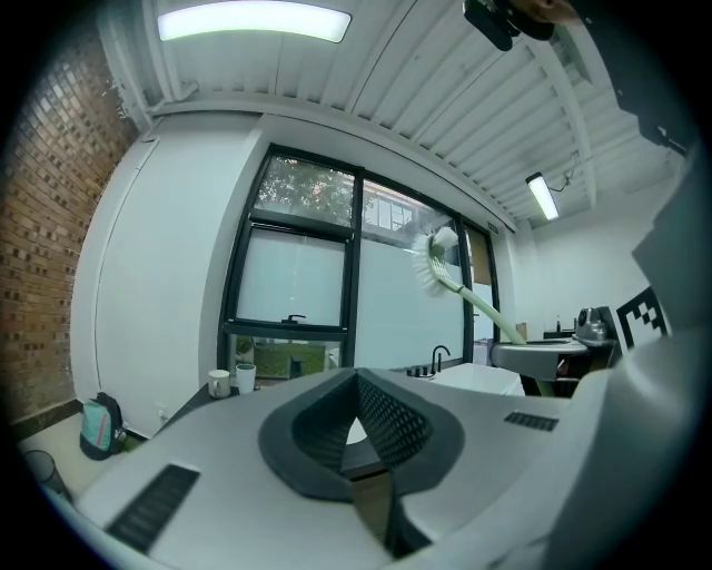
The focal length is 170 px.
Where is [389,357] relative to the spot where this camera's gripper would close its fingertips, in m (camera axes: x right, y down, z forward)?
(0.338, 0.749, 1.570)

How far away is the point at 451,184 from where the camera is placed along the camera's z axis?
80.49 inches

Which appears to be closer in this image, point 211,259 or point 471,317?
point 211,259

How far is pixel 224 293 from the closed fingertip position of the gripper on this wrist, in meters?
1.420

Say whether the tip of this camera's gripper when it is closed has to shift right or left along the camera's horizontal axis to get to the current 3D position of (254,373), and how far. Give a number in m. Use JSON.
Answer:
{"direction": "left", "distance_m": 0.475}

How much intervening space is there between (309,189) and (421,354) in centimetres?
224.9

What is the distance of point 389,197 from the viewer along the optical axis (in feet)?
6.770

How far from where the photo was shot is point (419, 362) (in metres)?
1.830

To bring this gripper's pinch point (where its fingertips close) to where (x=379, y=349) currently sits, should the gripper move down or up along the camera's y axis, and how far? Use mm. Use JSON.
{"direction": "down", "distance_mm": 632}

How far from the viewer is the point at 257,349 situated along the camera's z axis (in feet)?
3.957

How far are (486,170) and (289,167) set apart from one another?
2.766 meters

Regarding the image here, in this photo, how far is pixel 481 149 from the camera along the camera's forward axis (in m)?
1.605

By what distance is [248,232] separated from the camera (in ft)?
4.162

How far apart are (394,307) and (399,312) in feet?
0.301

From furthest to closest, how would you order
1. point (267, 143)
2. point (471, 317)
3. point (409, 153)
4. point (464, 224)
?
point (464, 224)
point (471, 317)
point (409, 153)
point (267, 143)

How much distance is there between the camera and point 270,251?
137.9 centimetres

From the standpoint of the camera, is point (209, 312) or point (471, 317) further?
point (471, 317)

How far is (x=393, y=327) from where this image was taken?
5.752ft

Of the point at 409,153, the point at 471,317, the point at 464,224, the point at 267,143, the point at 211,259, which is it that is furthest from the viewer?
the point at 464,224

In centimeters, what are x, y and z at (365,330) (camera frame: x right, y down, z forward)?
(8.1, 47.1, 162.3)

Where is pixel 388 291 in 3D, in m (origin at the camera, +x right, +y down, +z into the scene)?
(0.343, 0.094, 1.807)

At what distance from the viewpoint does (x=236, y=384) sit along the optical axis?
0.667 m

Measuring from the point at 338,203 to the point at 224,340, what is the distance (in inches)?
66.14

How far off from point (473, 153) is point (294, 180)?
2365 millimetres

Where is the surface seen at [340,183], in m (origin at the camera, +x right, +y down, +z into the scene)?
(-0.189, -1.153, 1.780)

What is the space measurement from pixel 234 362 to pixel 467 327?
9.445 feet
